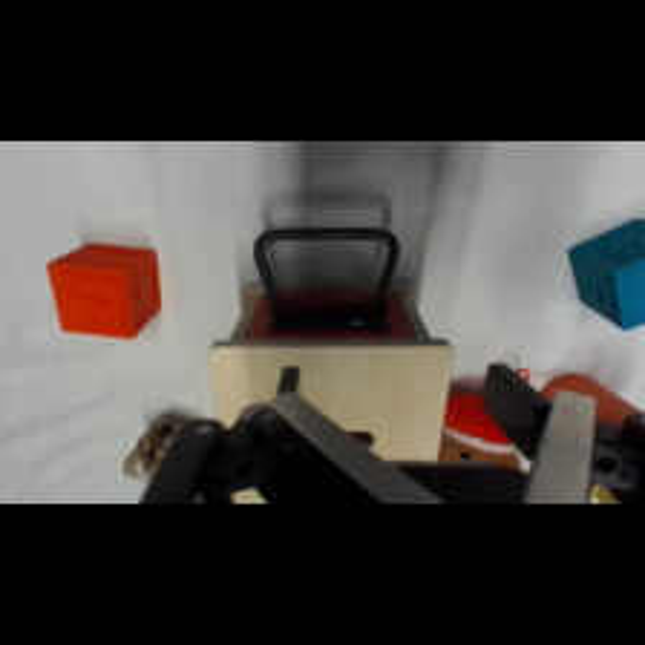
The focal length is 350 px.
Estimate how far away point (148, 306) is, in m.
0.296
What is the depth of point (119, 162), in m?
0.267
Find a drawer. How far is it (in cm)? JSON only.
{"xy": [329, 309], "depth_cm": 25.9}
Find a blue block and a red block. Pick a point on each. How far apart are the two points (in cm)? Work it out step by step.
Blue block: at (617, 272), depth ~ 25.6 cm
Red block: at (105, 289), depth ~ 26.2 cm
Difference across the image ~ 38.1 cm
Depth difference = 26.2 - 25.6 = 0.6 cm
Straight-line distance = sqrt(difference across the image**2 + depth difference**2) = sqrt(38.1**2 + 0.6**2) = 38.1 cm
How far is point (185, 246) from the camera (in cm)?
29.7
